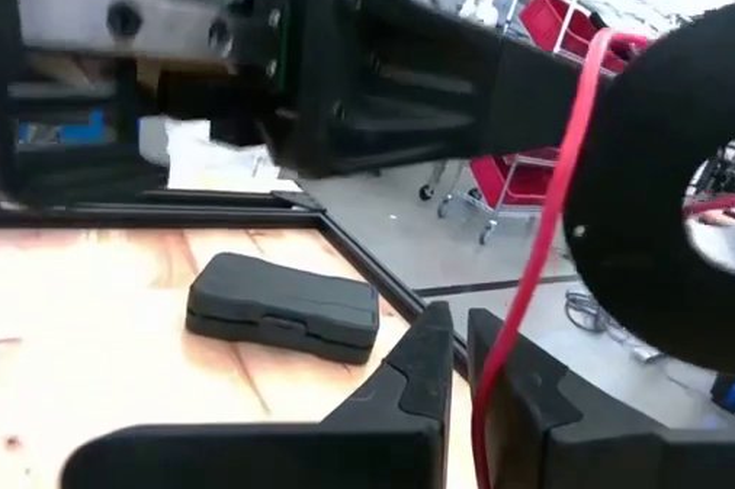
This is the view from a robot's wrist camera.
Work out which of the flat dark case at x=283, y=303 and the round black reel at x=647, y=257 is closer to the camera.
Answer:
the round black reel
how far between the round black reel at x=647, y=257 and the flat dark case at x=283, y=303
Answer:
33.9 cm
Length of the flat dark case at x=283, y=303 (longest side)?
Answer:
15.4 cm
